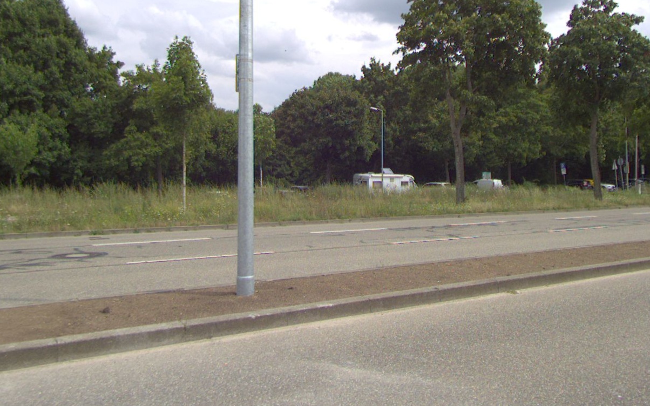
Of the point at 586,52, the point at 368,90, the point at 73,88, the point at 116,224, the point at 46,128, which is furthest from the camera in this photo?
the point at 368,90

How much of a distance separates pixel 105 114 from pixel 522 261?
109ft

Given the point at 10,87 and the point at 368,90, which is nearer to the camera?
the point at 10,87

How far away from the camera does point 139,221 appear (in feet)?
54.7

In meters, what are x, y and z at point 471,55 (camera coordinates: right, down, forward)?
(6.93, -6.75, 25.38)

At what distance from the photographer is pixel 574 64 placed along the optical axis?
3132cm

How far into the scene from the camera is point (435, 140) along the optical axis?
5141cm

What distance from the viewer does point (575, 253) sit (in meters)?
9.05

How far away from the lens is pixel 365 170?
45.2 meters

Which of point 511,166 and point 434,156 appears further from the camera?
point 511,166

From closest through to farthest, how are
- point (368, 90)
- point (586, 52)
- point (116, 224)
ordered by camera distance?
point (116, 224)
point (586, 52)
point (368, 90)

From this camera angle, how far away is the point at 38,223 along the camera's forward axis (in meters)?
15.4

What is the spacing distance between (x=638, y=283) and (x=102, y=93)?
118 feet

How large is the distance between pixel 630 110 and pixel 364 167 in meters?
20.9

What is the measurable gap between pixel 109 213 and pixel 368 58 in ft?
142

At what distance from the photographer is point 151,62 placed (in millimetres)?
37901

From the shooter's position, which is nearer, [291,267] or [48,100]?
[291,267]

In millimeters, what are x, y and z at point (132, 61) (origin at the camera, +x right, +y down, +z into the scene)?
(-13096, -9262, 35008)

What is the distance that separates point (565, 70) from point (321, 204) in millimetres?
19528

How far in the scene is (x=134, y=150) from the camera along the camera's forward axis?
34.7 metres

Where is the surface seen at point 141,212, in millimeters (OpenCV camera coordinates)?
(-6313, 309, 17998)

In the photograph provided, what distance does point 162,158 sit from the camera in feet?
121

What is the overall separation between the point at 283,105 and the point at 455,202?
24.2 metres
